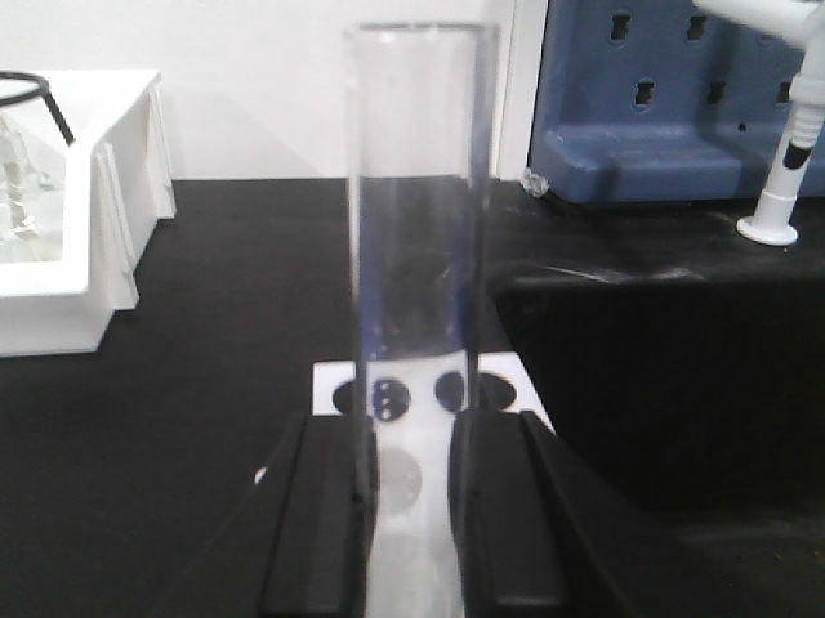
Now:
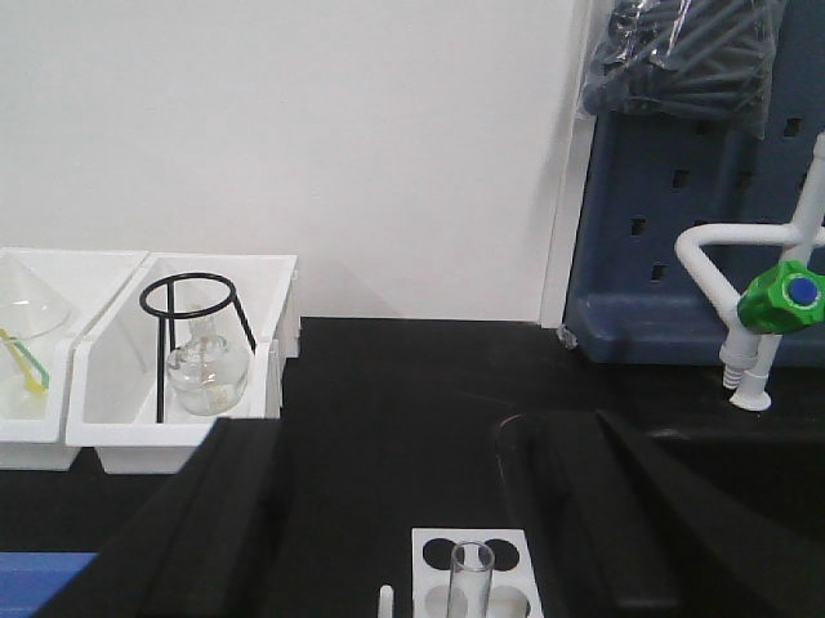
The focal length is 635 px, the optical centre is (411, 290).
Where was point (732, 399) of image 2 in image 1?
[749, 234]
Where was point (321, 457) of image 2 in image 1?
[200, 326]
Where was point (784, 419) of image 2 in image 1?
[820, 253]
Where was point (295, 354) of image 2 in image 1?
[170, 214]
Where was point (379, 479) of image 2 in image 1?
[287, 346]
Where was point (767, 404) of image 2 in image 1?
[793, 238]
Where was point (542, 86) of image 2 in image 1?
out of view
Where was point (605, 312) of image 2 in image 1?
[582, 143]
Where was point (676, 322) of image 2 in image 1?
[672, 149]
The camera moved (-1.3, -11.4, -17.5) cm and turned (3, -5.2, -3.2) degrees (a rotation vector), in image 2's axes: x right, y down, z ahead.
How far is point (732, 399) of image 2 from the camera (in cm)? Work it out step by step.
In image 1: (749, 234)
Lens distortion: small
Corrected for the turn = (749, 234) rotated by (-3, 5.2, 3.2) degrees = (828, 287)
Disparity in y = 287 - 399 = -112 px
Pixels from centre = 287 - 290 = -3 px
Depth = (focal length * move down - pixels from centre * move ahead) / disparity = (635 * (-11.4) - (-3) * (-17.5)) / (-112) = (-7239 - 52.5) / (-112) = -7291.5 / (-112) = 65.1 cm
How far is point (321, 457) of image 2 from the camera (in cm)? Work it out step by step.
In image 1: (200, 326)
Lens distortion: small
Corrected for the turn = (200, 326) rotated by (-3, 5.2, 3.2) degrees = (259, 348)
Disparity in y = 348 - 457 = -109 px
Pixels from centre = 348 - 290 = 58 px
Depth = (focal length * move down - pixels from centre * move ahead) / disparity = (635 * (-11.4) - 58 * (-17.5)) / (-109) = (-7239 - (-1015)) / (-109) = -6224 / (-109) = 57.1 cm
